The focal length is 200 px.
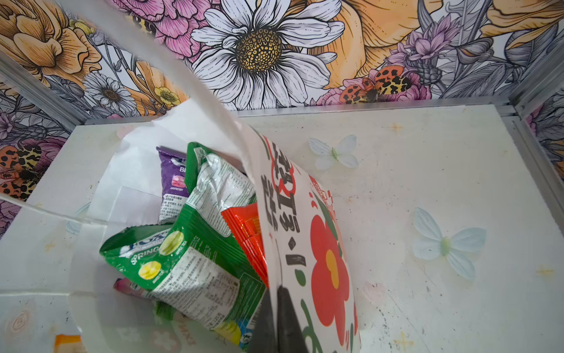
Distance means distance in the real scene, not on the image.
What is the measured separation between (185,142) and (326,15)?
0.347m

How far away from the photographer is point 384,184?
0.380 meters

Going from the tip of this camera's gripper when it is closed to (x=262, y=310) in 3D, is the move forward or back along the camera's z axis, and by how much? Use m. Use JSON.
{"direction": "back", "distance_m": 0.020}

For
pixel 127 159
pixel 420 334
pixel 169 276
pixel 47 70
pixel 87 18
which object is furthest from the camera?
pixel 47 70

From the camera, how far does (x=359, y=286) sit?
12.33 inches

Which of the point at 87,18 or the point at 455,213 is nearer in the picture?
the point at 455,213

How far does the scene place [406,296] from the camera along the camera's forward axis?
0.299 metres

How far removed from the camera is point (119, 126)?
22.76 inches

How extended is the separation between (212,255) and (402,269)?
0.997ft

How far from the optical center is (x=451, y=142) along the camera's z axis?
397 mm

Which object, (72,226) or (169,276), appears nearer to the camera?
(169,276)

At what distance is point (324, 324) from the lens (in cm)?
12.0

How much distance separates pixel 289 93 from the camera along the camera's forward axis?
49.6 centimetres

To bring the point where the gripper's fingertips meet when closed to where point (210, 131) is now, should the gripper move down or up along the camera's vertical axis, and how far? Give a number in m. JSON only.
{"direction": "up", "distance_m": 0.095}

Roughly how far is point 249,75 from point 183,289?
0.444 metres

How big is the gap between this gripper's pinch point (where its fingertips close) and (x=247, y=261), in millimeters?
94

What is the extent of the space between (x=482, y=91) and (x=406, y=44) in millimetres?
232

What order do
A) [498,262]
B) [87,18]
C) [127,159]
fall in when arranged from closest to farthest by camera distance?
[127,159] → [498,262] → [87,18]

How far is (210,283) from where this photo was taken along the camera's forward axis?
16.2cm

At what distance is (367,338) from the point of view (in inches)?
11.19

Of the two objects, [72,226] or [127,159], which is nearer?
[127,159]

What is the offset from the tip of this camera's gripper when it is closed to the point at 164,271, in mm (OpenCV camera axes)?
(-82, 8, 52)

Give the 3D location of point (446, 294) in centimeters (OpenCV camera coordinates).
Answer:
(25.3, 14.9, 29.3)

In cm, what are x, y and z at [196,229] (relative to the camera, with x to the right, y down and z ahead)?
(-6.4, 3.2, 15.7)

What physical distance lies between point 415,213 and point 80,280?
0.445 metres

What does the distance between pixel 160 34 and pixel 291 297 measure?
52.3 cm

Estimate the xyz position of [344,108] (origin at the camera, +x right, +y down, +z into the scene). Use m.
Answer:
(0.169, -0.182, 0.490)
